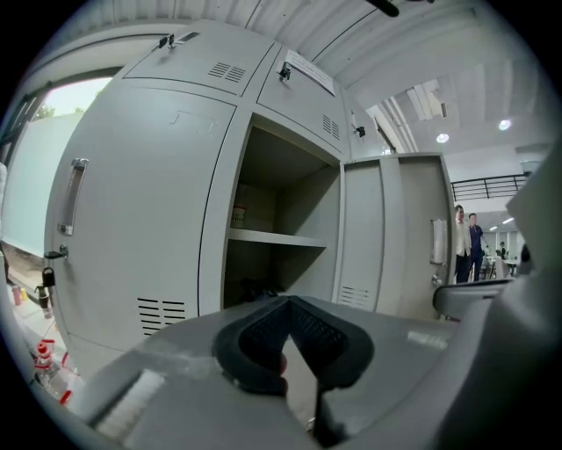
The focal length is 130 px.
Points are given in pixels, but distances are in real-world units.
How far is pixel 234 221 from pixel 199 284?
1.209 feet

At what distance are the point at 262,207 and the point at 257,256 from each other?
0.755 feet

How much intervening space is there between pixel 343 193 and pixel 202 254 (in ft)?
1.044

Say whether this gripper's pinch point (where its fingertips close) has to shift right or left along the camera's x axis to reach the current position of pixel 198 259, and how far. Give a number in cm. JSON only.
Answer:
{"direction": "left", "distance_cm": 11.7}

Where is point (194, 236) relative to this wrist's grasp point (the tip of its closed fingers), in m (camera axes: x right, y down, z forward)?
(-0.121, -0.040, 0.042)

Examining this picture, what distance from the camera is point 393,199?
0.758ft

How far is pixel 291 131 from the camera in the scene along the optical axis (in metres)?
0.239

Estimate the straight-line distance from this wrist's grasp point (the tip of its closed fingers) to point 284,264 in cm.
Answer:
42.8

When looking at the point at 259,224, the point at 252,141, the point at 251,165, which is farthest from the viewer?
the point at 259,224

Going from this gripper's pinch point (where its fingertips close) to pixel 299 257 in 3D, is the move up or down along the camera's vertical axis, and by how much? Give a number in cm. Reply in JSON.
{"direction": "down", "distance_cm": 5.2}

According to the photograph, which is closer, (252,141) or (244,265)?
(252,141)

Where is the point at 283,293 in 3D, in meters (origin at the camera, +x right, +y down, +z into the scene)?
(0.001, 0.255, 0.475)

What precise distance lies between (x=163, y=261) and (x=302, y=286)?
0.382 meters

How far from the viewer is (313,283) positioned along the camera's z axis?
0.369 m

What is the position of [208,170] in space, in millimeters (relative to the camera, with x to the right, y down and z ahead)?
(-103, -77, 162)

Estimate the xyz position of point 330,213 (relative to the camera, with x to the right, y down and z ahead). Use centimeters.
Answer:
(13.0, -3.7, 35.0)

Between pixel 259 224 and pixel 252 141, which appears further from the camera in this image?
pixel 259 224

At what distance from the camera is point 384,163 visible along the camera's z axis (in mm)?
247

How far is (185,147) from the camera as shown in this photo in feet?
0.472

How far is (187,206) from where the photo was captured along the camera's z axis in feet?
0.486

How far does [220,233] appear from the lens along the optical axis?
0.554 ft

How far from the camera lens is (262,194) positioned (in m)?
0.623

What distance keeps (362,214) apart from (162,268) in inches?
14.88

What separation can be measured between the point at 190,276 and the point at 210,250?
44 millimetres

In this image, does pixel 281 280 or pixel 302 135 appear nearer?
pixel 302 135

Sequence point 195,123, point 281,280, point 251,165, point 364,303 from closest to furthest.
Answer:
1. point 195,123
2. point 364,303
3. point 251,165
4. point 281,280

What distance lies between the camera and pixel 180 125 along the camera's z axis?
0.137m
